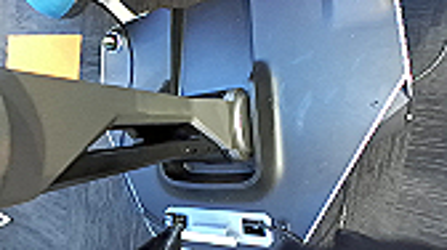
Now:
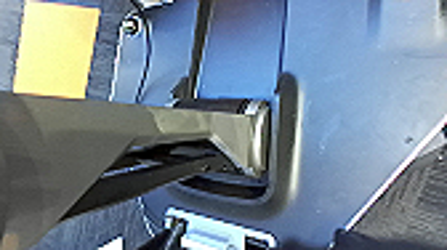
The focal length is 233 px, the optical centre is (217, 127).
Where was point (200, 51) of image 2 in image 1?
[179, 56]
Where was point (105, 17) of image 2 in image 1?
[86, 41]
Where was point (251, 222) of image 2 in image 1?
[246, 204]
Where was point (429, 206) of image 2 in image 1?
[416, 171]
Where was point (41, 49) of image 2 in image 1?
hidden
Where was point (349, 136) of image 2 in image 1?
[322, 109]
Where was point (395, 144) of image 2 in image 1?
[363, 110]
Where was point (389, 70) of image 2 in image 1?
[348, 44]
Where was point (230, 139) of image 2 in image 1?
[210, 122]
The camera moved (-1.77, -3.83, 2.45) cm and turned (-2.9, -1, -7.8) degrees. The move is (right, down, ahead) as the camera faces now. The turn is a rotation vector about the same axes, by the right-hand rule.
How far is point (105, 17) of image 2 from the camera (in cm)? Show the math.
Same point in image 1: (86, 41)
Lens distortion: small
Without the rotation = (86, 41) rotated by (2.9, 1, 7.8) degrees = (102, 11)
Disparity in y = 11 − 17 = -6 px, too small to triangulate
Depth ≈ 97.9 cm
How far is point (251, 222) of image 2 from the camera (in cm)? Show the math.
Same point in image 1: (246, 204)
Lens distortion: small
Without the rotation = (246, 204) rotated by (2.9, 1, 7.8) degrees = (240, 195)
Disparity in y = 195 − 222 = -27 px
Pixels from centre = 195 − 127 = 68 px
Depth = (focal length × move down − pixels from centre × move ahead) / disparity = (233 × (-3.83) − 68 × 2.45) / (-27) = (-892.39 − 166.6) / (-27) = -1058.99 / (-27) = 39.2 cm
